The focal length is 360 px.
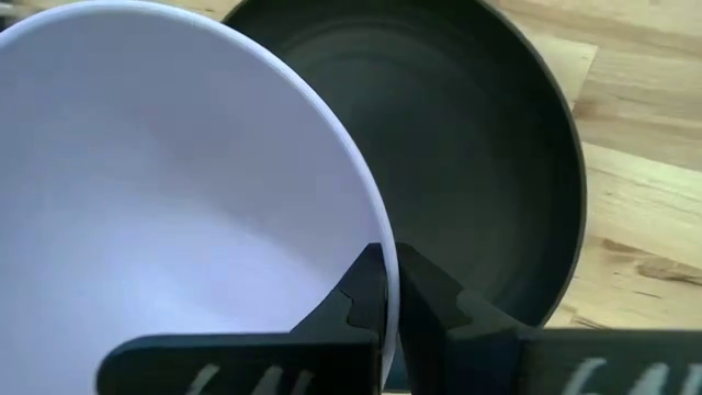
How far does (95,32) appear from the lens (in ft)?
0.323

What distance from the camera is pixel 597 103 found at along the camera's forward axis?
0.172 m

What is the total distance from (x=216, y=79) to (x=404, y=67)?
0.396 ft

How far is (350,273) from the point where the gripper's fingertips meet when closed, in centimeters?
2.9

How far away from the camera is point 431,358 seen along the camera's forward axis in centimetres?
6.6

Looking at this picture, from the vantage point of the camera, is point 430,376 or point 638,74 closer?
point 430,376

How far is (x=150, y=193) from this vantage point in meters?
0.131

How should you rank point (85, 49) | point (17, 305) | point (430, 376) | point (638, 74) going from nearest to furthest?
1. point (430, 376)
2. point (85, 49)
3. point (17, 305)
4. point (638, 74)

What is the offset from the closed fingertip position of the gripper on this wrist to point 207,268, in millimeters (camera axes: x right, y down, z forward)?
(-68, 8, 27)

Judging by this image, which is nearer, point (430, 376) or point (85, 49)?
point (430, 376)

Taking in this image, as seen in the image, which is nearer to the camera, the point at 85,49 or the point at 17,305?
the point at 85,49

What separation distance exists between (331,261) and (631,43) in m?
0.168

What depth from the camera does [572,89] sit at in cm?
17.4

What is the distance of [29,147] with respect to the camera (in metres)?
0.115

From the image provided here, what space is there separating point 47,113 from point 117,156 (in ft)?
0.074

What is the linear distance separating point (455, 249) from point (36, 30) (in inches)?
7.98

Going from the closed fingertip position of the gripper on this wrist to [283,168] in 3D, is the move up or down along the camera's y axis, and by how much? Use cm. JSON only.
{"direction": "up", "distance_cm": 2.8}

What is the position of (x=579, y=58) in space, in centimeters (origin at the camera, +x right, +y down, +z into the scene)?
(10.7, -6.7, 17.0)

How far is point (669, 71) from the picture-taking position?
15.8 cm

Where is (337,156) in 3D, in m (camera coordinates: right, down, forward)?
(-0.006, -0.012, 0.101)

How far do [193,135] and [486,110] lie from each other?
0.464 feet

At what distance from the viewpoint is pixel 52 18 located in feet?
0.310

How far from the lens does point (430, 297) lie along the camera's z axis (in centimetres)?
7.0

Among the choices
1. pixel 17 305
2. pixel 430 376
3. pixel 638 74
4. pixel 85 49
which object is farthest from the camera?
pixel 638 74

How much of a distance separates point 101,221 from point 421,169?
156mm

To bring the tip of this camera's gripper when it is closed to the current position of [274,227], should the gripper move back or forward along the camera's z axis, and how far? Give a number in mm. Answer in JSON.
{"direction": "forward", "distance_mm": 18}

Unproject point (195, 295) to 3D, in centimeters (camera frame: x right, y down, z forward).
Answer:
(-6.3, 3.8, 13.7)
